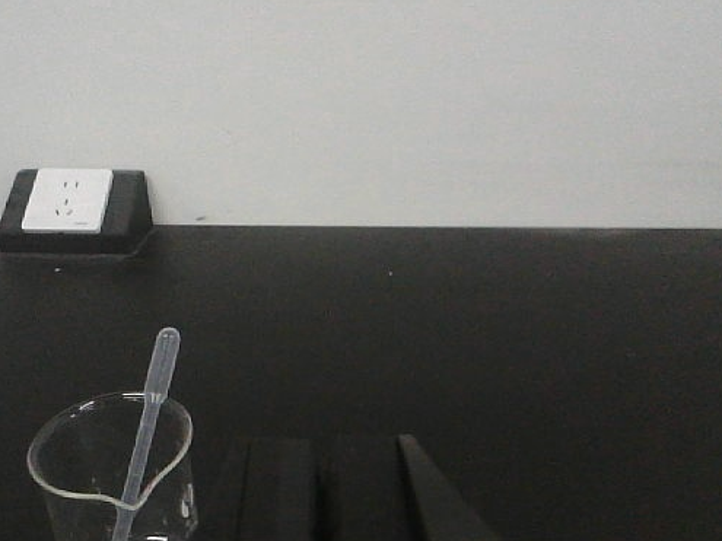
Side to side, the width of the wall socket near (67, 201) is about 0.087 meters.
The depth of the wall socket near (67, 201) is 0.802 meters.
